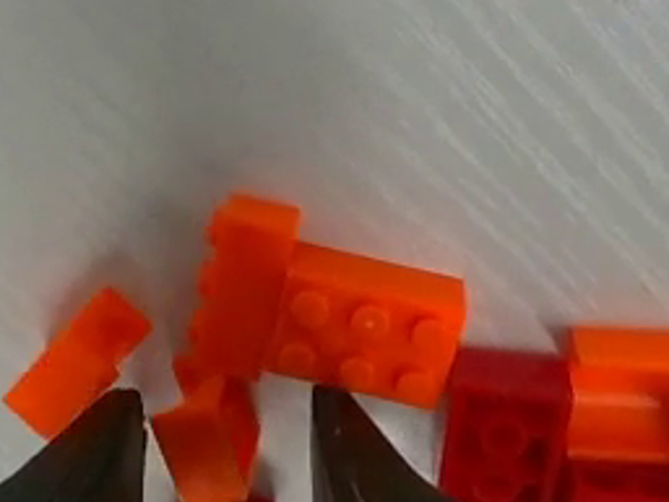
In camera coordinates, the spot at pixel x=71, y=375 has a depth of 0.14 metres.
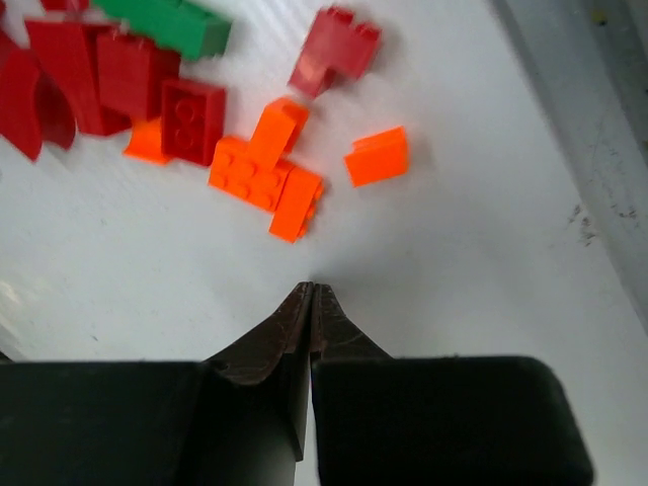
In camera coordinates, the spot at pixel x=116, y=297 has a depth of 0.18 metres.
